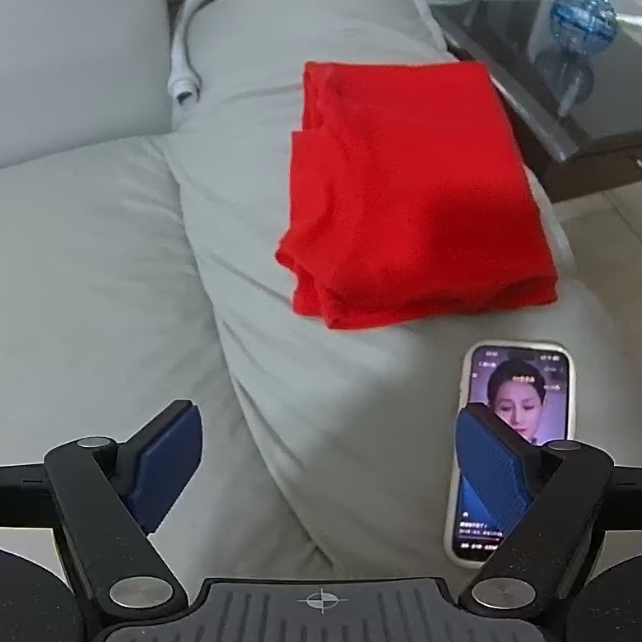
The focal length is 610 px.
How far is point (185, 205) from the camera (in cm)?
58.1
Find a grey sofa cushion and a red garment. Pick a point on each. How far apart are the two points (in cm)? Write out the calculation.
Grey sofa cushion: pixel (16, 311), depth: about 49.1 cm
Red garment: pixel (414, 215), depth: about 47.1 cm
Gap across the image: about 34.9 cm
Depth gap = 49.1 - 47.1 = 2.0 cm
Distance = sqrt(gap across the image^2 + depth gap^2) = sqrt(34.9^2 + 2.0^2) = 35.0 cm
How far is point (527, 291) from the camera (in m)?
0.465
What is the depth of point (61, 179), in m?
0.590
